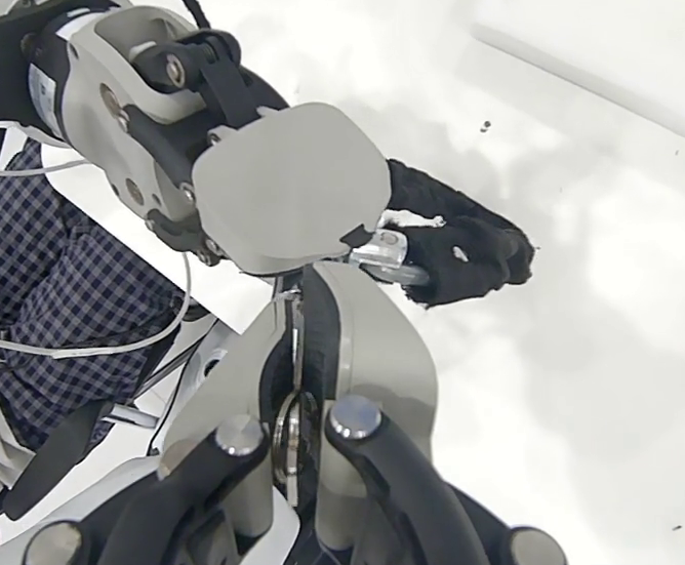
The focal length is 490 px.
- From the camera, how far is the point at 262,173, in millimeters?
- I'd say 139 millimeters.
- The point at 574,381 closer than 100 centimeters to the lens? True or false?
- True.
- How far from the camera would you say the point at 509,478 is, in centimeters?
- The depth is 44 centimeters.
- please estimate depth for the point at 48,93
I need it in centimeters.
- Around 18 centimeters.
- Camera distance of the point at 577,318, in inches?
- 16 inches from the camera.
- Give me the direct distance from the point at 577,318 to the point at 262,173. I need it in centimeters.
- ~34 centimeters
